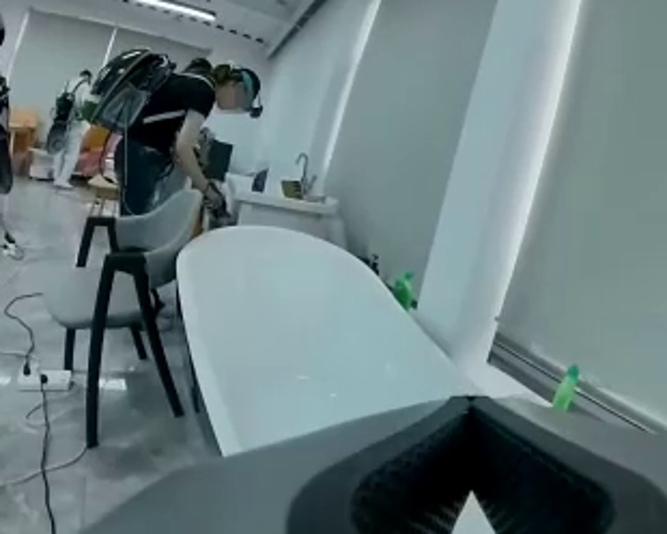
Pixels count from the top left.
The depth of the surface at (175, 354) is 1.62 meters.
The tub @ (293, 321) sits 1.28 meters from the camera.
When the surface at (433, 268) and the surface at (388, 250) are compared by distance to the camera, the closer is the surface at (433, 268).
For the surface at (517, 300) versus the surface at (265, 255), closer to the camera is the surface at (517, 300).
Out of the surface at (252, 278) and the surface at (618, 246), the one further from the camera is the surface at (252, 278).
